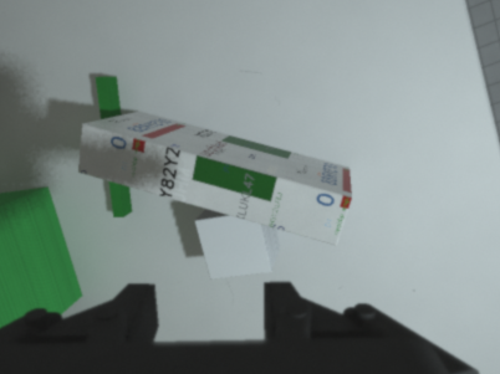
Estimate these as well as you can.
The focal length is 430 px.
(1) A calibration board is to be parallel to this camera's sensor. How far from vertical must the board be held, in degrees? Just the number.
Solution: 71
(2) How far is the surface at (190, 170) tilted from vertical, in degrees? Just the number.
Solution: 90
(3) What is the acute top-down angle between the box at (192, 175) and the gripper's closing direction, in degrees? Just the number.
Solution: 13
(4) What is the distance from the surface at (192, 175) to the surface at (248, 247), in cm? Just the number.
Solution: 6.8
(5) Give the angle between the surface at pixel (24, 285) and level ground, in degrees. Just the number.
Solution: 90
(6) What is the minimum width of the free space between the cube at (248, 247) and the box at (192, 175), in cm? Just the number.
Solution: 0.4
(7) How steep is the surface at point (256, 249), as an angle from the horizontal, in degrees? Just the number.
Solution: 0
